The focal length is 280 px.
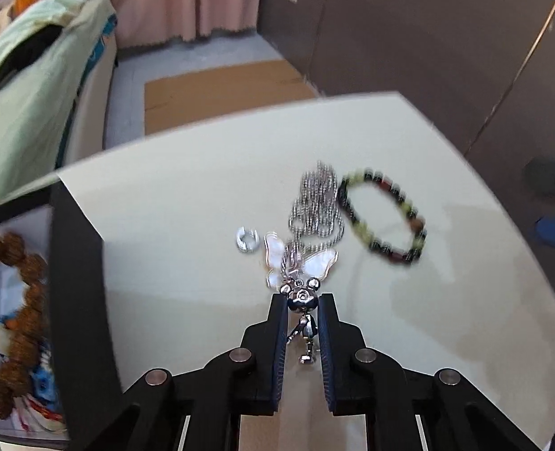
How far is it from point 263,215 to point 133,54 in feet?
5.199

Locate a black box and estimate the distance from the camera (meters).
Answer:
(75,300), 0.090 meters

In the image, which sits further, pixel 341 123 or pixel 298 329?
pixel 341 123

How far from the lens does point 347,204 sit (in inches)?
6.75

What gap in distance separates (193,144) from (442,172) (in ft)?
0.661

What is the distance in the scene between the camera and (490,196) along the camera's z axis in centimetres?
19.0

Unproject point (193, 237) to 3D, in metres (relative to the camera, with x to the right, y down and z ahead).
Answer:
(-0.048, 0.007, 0.154)

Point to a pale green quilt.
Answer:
(8, 99)

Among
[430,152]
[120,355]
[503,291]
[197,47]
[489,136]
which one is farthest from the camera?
[197,47]

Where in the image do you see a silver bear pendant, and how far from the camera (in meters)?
(304, 300), 0.125 meters

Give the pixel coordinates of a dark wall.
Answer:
(433, 32)

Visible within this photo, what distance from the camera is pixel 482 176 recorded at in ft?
1.576

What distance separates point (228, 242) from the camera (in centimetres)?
15.4

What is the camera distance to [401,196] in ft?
0.578

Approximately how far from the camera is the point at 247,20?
120.9cm

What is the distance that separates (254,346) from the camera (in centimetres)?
8.4

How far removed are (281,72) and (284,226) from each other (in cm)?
113.1

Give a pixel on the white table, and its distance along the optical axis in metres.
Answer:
(173, 233), 0.153 metres

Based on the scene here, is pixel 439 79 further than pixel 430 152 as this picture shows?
Yes

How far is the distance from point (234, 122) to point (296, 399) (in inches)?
7.68

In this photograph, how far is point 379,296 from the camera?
143 millimetres

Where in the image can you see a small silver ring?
(247, 240)

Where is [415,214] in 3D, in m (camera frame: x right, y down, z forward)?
(0.092, -0.008, 0.169)
